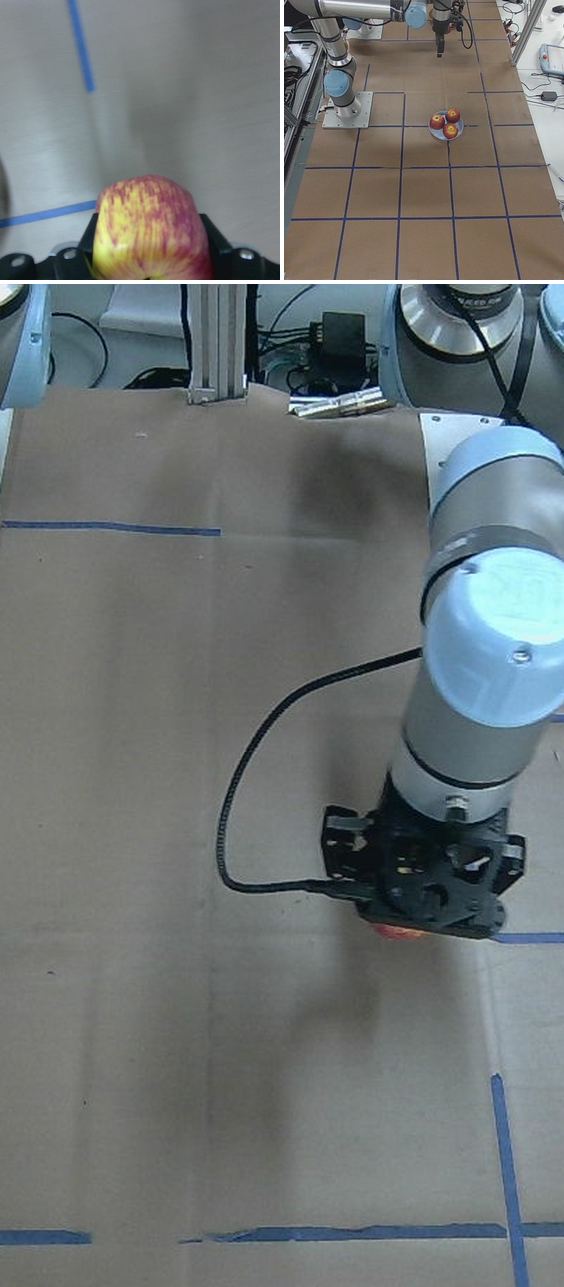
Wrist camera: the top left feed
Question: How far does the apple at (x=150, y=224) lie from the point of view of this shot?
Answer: 0.111 m

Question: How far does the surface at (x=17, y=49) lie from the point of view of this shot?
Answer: 0.270 m

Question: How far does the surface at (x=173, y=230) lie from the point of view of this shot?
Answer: 0.111 m

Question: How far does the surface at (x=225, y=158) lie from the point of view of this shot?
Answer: 0.299 m

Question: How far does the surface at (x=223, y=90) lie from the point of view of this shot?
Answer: 0.285 m

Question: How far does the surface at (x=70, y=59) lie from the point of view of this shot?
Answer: 0.274 m

